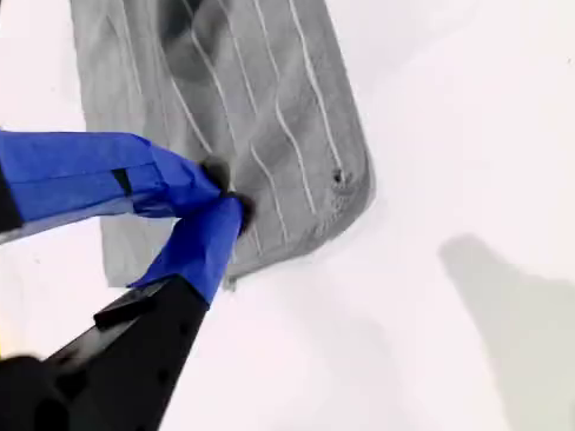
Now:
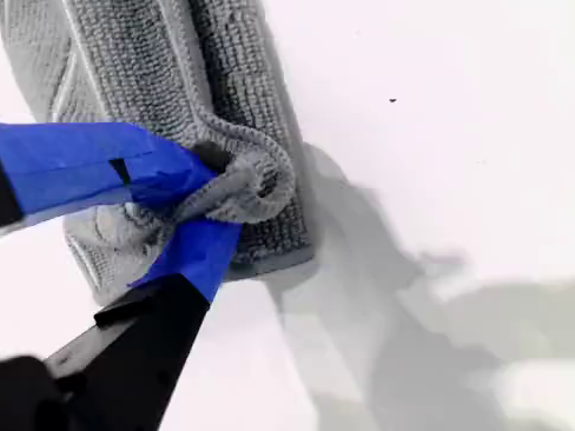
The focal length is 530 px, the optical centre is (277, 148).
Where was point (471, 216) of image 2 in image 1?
[350, 318]
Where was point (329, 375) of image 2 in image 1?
[288, 408]
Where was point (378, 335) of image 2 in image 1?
[312, 384]
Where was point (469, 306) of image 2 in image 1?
[350, 370]
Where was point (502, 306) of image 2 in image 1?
[363, 371]
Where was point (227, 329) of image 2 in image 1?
[241, 374]
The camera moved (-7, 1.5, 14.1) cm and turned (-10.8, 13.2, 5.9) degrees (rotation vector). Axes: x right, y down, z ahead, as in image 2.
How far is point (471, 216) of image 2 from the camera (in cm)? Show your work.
Match in image 1: (350, 318)
Lens distortion: small
With the camera's turn undone = (350, 318) rotated by (10.8, -13.2, -5.9) degrees = (238, 210)
Shift in x = 238 - 471 = -233 px
Pixels from centre = 238 - 277 = -39 px
Depth = (focal length × move right - pixels from centre × move ahead) / shift = (530 × (-7) - (-39) × 14.1) / (-233) = (-3710 - (-549.9)) / (-233) = -3160.1 / (-233) = 13.6 cm
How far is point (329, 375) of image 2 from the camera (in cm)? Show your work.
Match in image 1: (288, 408)
Lens distortion: small
With the camera's turn undone = (288, 408) rotated by (10.8, -13.2, -5.9) degrees = (188, 300)
Shift in x = 188 - 329 = -141 px
Pixels from centre = 188 - 277 = -89 px
Depth = (focal length × move right - pixels from centre × move ahead) / shift = (530 × (-7) - (-89) × 14.1) / (-141) = (-3710 - (-1254.9)) / (-141) = -2455.1 / (-141) = 17.4 cm
